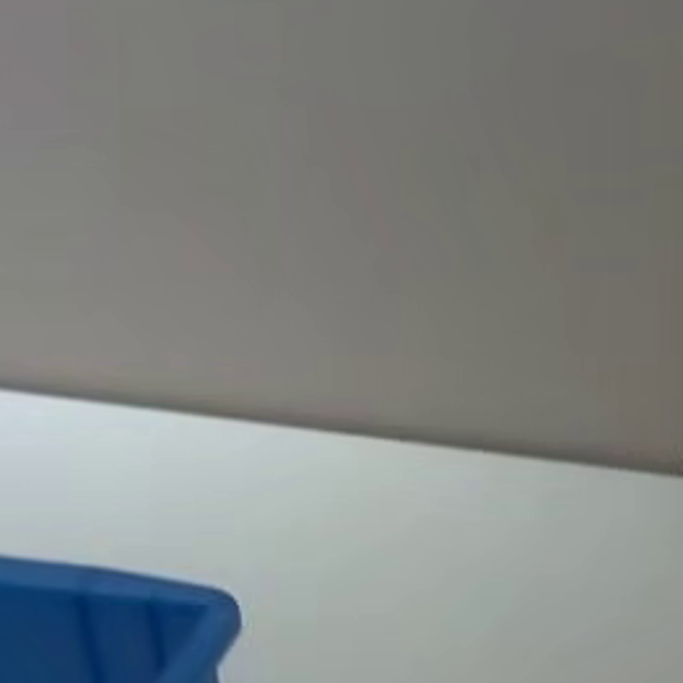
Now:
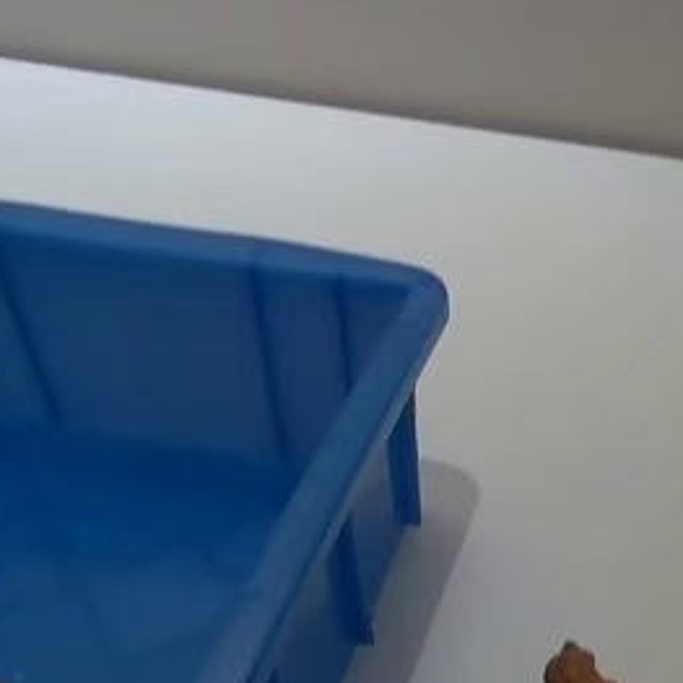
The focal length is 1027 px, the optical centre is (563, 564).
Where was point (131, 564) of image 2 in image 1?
out of view
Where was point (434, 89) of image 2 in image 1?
[290, 401]
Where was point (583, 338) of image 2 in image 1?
[394, 621]
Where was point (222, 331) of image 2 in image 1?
[55, 641]
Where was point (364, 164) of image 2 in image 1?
[222, 470]
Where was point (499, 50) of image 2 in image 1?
[343, 371]
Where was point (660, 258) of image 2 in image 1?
[471, 545]
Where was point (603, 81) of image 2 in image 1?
[432, 393]
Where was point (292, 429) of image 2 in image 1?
out of view
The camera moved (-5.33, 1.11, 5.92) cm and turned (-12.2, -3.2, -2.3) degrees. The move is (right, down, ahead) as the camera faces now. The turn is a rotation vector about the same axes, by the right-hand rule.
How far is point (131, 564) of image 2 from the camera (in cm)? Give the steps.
In image 1: out of view, so can't triangulate
Depth ~ 27.9 cm
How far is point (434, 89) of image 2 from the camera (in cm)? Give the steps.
In image 1: (290, 401)
Lens distortion: small
Corrected for the turn = (290, 401) rotated by (12.2, 3.2, 2.3) degrees = (348, 159)
Parallax in x = 348 - 434 = -86 px
Pixels from centre = 348 - 563 = -215 px
Depth = (focal length * move right - pixels from centre * move ahead) / parallax = (1027 * (-5.33) - (-215) * 5.92) / (-86) = (-5473.91 - (-1272.8)) / (-86) = -4201.11 / (-86) = 48.9 cm
